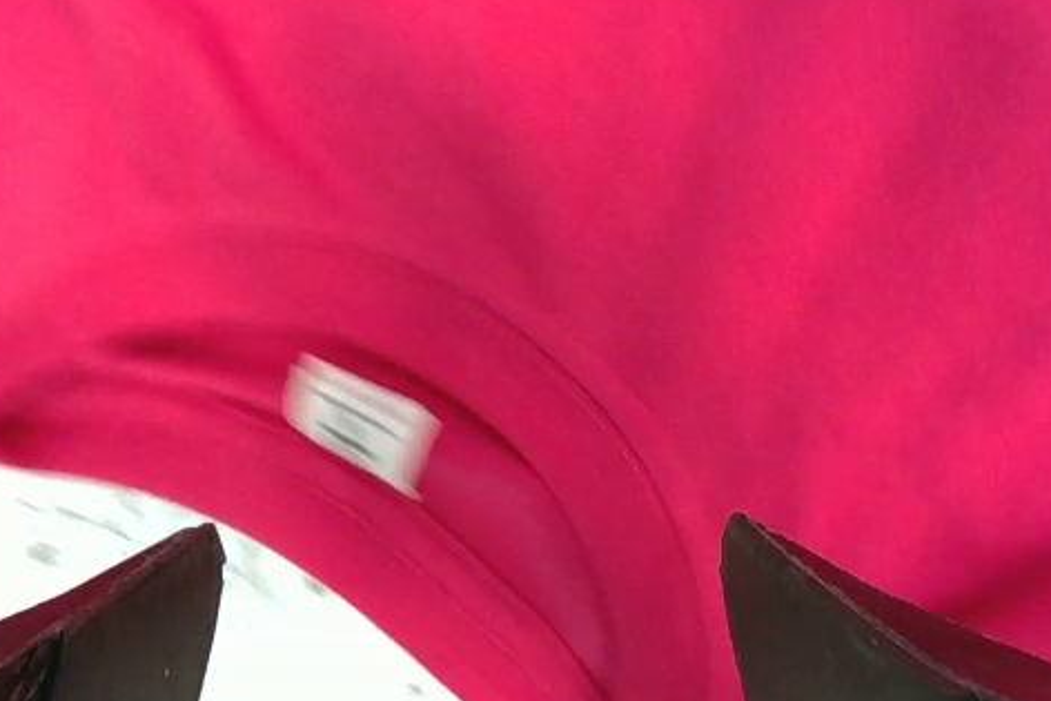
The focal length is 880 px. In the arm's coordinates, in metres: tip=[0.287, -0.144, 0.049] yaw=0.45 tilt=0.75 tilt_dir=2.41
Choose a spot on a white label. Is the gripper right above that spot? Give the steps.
White label: at (359, 421)
Going straight down, the gripper lands at: (529, 494)
Error right in the image ≈ -0.036 m
Error up in the image ≈ 0.015 m
Image right, in the arm's axes = (cos(yaw), sin(yaw)) = (cos(0.45), sin(0.45)) = (0.900, 0.435)
Image up, in the arm's axes = (-sin(yaw), cos(yaw)) = (-0.435, 0.900)
Move = error right × image right + error up × image up = -0.036 × (0.900, 0.435) + 0.015 × (-0.435, 0.900) = (-0.039, -0.002) m
Goal = tip + move = (0.287, -0.144) + (-0.039, -0.002) = (0.248, -0.146) m
Distance to move = √((-0.039)² + (-0.002)²) = 0.039 m
Lined up (within 0.02 m)? 0.039 ≥ 0.02, so no
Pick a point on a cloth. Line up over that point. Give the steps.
Cloth: at (764, 210)
Going straight down, the gripper lands at: (529, 494)
Error right in the image ≈ 0.044 m
Error up in the image ≈ 0.057 m
Image right, in the arm's axes = (cos(yaw), sin(yaw)) = (cos(0.45), sin(0.45)) = (0.900, 0.435)
Image up, in the arm's axes = (-sin(yaw), cos(yaw)) = (-0.435, 0.900)
Move = error right × image right + error up × image up = 0.044 × (0.900, 0.435) + 0.057 × (-0.435, 0.900) = (0.015, 0.070) m
Goal = tip + move = (0.287, -0.144) + (0.015, 0.070) = (0.302, -0.074) m
Distance to move = √(0.015² + 0.070²) = 0.072 m
Lined up to begin with (within 0.02 m)? 0.072 ≥ 0.02, so no
